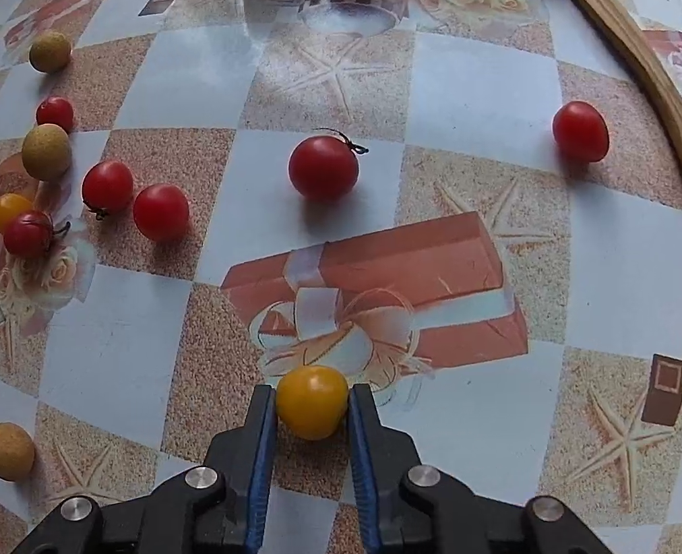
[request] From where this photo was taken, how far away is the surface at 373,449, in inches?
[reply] 3.5 in
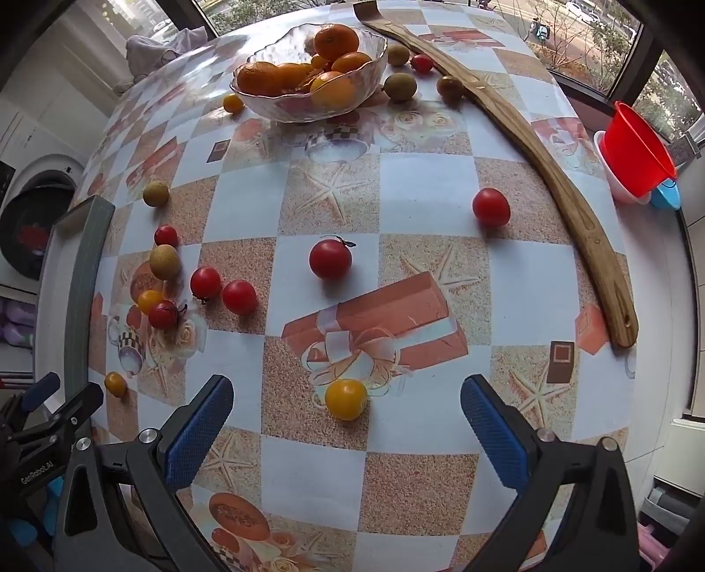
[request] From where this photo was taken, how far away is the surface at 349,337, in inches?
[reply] 5.9 in
